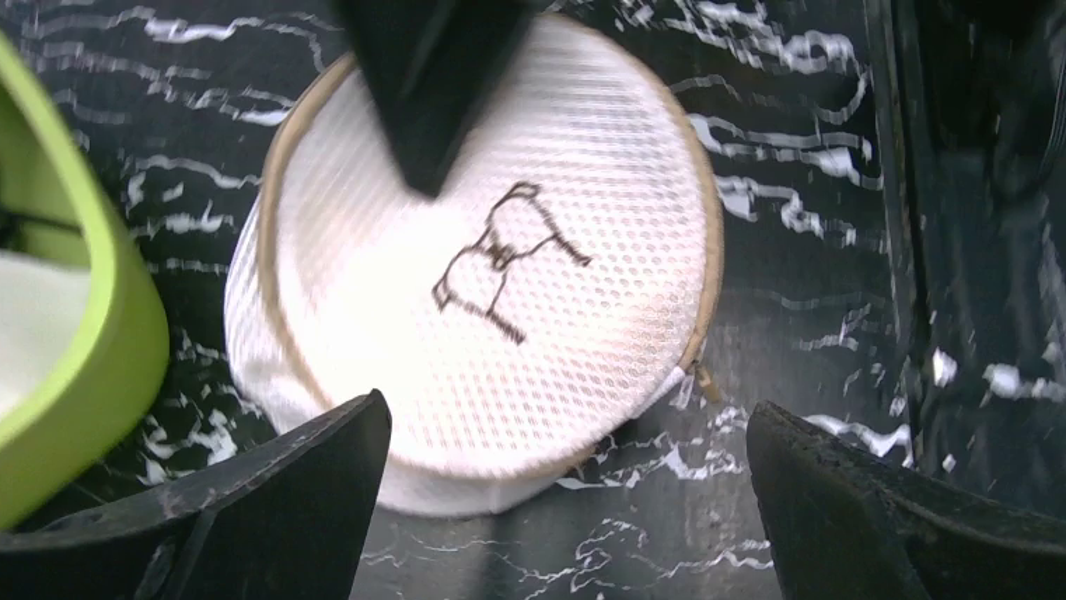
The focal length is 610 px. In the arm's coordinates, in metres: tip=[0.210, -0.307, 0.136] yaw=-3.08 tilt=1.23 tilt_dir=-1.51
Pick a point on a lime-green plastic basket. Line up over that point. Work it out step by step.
Lime-green plastic basket: at (87, 405)
Going straight down, the gripper lands at: (566, 460)
Offset right in the picture ≈ -0.177 m
Offset up in the picture ≈ 0.020 m
Picture right, in the arm's axes = (cos(yaw), sin(yaw)) = (cos(-3.08), sin(-3.08)) = (-0.998, -0.062)
Picture up, in the arm's axes = (-sin(yaw), cos(yaw)) = (0.062, -0.998)
Move = offset right × picture right + offset up × picture up = -0.177 × (-0.998, -0.062) + 0.020 × (0.062, -0.998) = (0.178, -0.009) m
Goal = tip + move = (0.210, -0.307) + (0.178, -0.009) = (0.388, -0.316) m
Distance to move = √(0.178² + (-0.009)²) = 0.178 m
Lined up to begin with (within 0.02 m)? 0.178 ≥ 0.02, so no
